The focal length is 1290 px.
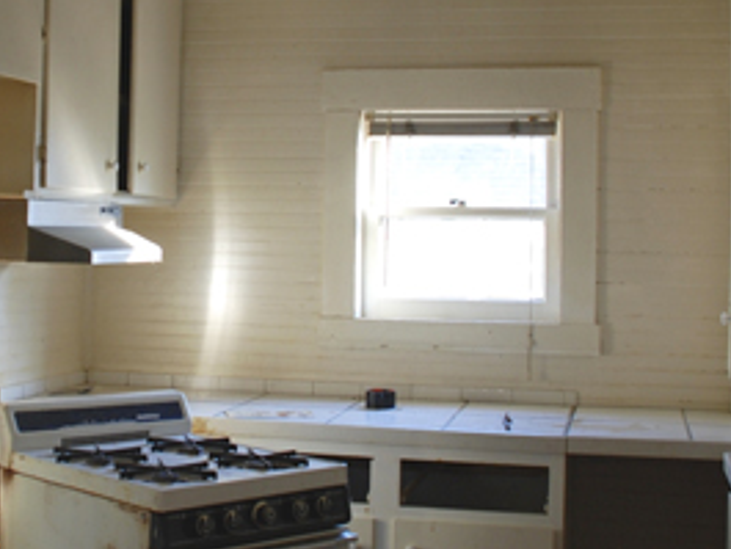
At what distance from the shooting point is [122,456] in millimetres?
3400

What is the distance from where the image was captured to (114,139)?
395 cm

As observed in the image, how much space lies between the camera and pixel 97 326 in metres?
4.63

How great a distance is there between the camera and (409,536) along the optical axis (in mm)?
3859

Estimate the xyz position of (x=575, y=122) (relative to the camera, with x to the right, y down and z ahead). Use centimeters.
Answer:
(69, -51, 439)

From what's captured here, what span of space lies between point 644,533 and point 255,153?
180 cm

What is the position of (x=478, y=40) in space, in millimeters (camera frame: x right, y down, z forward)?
(383, -801, 4448)

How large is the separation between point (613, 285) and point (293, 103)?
4.09ft

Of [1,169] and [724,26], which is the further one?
[724,26]

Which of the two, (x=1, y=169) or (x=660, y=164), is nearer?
(x=1, y=169)

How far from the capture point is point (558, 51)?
4412mm

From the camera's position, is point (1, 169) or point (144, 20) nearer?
point (1, 169)

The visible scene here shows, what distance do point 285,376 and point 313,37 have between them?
1.20 metres

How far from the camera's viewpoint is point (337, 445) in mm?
3917

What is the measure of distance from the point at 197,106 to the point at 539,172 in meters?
1.22

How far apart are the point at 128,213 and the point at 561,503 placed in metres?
1.80

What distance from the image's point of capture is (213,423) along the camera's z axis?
156 inches

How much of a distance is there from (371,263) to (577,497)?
103 cm

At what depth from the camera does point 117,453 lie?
3428 mm

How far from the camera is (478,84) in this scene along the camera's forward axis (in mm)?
4422

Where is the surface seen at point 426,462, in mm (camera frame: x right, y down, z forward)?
(174, 554, 3935)
